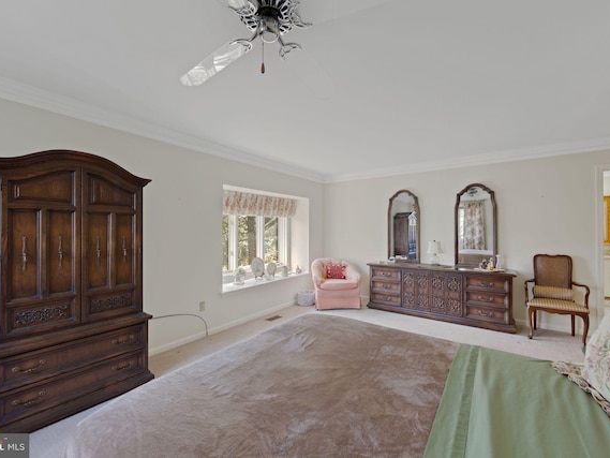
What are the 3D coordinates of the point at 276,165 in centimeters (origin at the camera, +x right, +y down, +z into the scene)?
(-48, -103, 460)

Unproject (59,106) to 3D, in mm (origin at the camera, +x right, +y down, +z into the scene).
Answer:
(-2100, -1043, 2361)

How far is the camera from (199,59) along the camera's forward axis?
1.88 meters

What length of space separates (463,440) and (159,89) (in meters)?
2.77

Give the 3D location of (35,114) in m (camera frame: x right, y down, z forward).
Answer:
(-2.22, -0.94, 2.27)

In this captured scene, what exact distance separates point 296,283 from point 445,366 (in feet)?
12.7

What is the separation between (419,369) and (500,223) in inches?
146

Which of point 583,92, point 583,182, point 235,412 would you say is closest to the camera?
point 235,412

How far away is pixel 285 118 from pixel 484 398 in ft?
8.51

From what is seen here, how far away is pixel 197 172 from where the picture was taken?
11.4ft

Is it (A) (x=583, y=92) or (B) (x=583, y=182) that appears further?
(B) (x=583, y=182)

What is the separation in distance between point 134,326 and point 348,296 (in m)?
3.25

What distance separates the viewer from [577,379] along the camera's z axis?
1.20 metres

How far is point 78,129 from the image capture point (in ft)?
8.20

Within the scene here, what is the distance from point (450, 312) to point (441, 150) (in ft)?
7.61

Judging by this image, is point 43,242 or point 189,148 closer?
point 43,242

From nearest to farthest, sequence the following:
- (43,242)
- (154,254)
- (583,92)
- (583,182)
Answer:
(43,242), (583,92), (154,254), (583,182)

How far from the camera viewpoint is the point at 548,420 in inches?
37.7

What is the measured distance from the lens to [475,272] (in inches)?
156

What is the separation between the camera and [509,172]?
4.14 meters

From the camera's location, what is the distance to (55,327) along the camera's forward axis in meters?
1.99

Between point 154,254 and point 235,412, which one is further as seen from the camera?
point 154,254

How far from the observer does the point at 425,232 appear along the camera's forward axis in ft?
15.8
